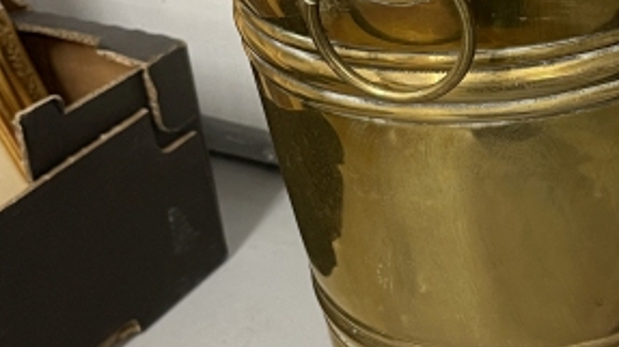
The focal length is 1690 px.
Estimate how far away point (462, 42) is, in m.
0.664
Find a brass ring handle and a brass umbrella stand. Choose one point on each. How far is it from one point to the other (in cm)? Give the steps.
Brass ring handle: pixel (378, 87), depth ≈ 69.9 cm
Brass umbrella stand: pixel (503, 59), depth ≈ 69.0 cm
Difference across the image ≈ 5.3 cm
Depth difference = 69.9 − 69.0 = 0.9 cm
Total distance = √(difference across the image² + depth difference²) = √(5.3² + 0.9²) = 5.4 cm
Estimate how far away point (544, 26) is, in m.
0.684
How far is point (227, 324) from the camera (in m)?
1.269
